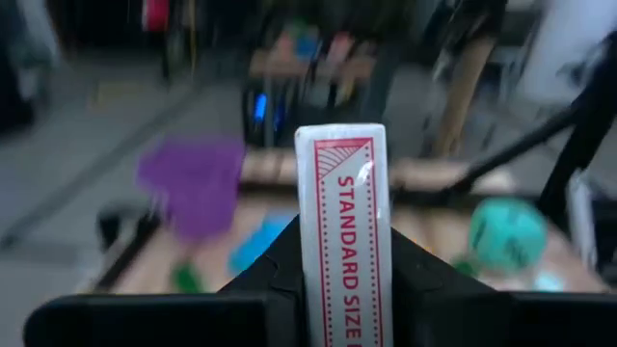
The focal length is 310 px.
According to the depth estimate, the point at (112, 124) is 3.10 m from the camera.
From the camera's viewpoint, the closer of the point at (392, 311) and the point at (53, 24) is the point at (392, 311).
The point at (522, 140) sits 0.55 m from the camera.
